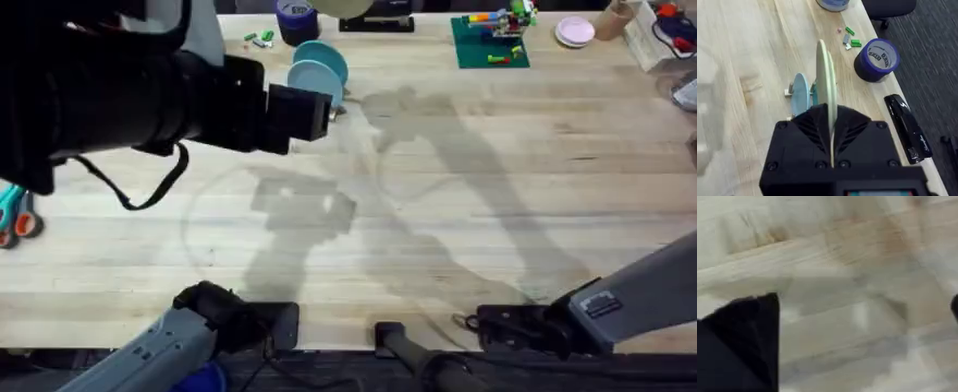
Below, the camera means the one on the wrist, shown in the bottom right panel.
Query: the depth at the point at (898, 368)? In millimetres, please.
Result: 464
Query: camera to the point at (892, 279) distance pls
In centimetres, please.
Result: 46.7
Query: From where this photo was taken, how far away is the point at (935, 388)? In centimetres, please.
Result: 47.0
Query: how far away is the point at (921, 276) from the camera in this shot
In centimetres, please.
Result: 47.2
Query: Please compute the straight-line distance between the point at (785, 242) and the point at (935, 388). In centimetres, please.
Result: 24.2
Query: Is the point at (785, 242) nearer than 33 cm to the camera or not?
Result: no
